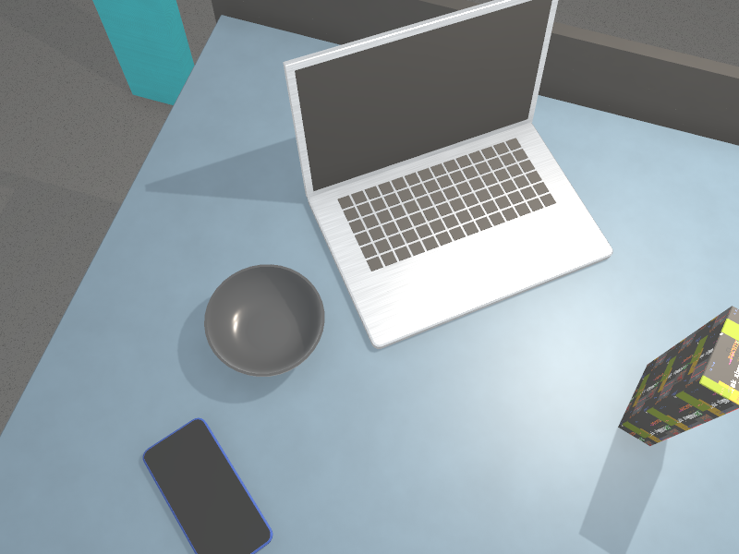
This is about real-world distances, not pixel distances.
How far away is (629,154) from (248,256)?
1.766ft

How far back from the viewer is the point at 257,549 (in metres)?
0.676

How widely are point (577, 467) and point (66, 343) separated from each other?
1.970 feet

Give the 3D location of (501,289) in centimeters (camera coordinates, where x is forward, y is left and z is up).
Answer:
(80.6, -16.1, -1.5)

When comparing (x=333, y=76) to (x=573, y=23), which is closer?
(x=333, y=76)

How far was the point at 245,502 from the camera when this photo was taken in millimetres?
694

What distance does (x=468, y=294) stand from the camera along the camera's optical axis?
80.2 cm

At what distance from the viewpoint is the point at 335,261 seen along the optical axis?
81.6 cm

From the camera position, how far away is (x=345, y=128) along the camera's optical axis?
78.3 centimetres

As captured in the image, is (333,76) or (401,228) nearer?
(333,76)

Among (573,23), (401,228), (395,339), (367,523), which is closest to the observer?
(367,523)

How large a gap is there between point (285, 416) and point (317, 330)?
0.340ft

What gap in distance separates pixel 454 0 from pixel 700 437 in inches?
24.32

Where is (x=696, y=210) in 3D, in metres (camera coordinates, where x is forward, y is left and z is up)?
(0.880, -0.437, 0.089)

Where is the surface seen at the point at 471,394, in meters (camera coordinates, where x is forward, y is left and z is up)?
(0.762, -0.118, -0.136)

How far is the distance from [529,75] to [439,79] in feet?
0.446

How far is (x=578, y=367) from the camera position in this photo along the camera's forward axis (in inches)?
30.76

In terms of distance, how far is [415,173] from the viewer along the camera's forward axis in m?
0.870

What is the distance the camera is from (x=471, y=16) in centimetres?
73.1

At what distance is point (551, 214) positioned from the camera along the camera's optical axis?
0.853 m

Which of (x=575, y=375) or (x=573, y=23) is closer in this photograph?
(x=575, y=375)

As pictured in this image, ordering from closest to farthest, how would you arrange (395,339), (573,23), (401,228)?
(395,339) < (401,228) < (573,23)

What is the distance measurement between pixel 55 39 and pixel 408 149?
167.6cm
